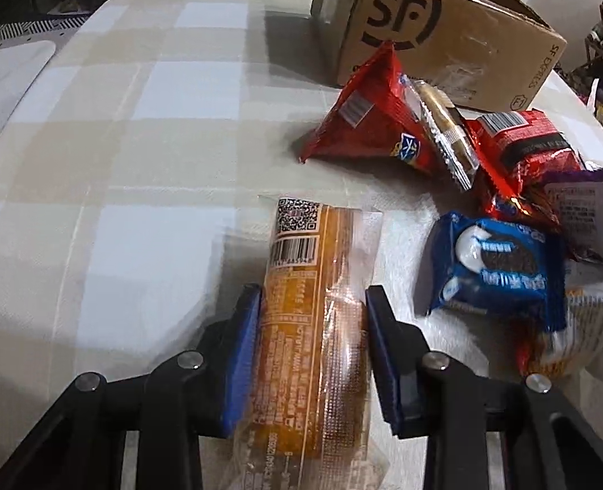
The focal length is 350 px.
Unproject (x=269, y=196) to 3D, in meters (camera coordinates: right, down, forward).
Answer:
(-0.016, -0.024, 0.175)

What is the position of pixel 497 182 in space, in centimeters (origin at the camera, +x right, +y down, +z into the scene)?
(11.5, -3.5, 18.0)

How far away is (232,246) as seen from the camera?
0.512 ft

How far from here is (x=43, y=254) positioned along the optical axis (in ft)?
0.444

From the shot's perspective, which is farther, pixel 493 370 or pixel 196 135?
pixel 196 135

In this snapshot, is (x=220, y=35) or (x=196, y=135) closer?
(x=196, y=135)

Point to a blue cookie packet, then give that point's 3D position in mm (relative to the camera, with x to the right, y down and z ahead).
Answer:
[494,268], at (93, 13, 151)

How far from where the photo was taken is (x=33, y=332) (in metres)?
0.115

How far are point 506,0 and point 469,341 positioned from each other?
0.371 m

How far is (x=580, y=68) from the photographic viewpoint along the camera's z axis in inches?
58.75

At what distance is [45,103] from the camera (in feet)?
0.639

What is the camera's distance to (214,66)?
0.246 m

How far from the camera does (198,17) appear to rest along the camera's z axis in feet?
1.005

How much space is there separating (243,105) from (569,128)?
379mm

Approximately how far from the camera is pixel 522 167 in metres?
0.175

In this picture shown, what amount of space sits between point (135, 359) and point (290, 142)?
0.147 m

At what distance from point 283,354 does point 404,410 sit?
4.4 cm

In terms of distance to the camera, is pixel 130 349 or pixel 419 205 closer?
pixel 130 349

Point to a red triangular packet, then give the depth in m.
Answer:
[368,115], 0.179 m

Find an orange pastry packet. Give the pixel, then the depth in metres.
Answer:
[317, 257], 0.117 metres
